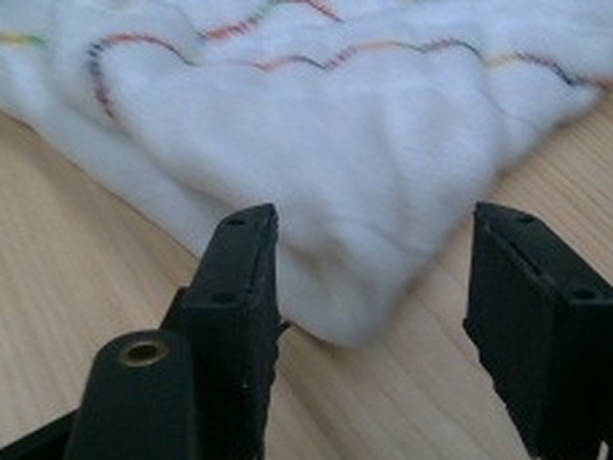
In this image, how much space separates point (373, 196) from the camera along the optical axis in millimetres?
163

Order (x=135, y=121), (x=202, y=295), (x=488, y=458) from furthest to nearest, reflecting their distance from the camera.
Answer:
(x=135, y=121) → (x=488, y=458) → (x=202, y=295)

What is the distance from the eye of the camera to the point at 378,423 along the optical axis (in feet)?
0.483

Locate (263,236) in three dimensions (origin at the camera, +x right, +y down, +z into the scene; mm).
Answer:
(-7, 1, 92)

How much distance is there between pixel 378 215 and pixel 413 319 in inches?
1.20

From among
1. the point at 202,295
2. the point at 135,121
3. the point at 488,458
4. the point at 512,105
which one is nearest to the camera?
the point at 202,295

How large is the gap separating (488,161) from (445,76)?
0.111ft

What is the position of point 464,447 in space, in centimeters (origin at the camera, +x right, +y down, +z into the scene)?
(4.0, 5.4, 14.6)

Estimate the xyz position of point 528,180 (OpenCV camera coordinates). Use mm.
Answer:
(73, -16, 187)

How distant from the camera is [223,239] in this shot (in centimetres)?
9.1

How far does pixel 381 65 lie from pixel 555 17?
70 millimetres

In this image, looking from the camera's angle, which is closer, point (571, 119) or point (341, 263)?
point (341, 263)

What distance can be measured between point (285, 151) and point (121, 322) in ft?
0.210

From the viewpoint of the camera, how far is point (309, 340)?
157 mm

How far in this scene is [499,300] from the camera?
0.285 ft

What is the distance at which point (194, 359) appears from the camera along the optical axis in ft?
0.241

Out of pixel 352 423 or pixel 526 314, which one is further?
pixel 352 423

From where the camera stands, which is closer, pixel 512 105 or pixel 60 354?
pixel 60 354

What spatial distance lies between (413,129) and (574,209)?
5.9cm

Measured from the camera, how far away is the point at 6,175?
0.582 feet

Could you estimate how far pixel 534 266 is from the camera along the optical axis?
0.257 feet

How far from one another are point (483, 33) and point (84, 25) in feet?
0.440

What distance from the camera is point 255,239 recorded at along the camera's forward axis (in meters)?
0.090
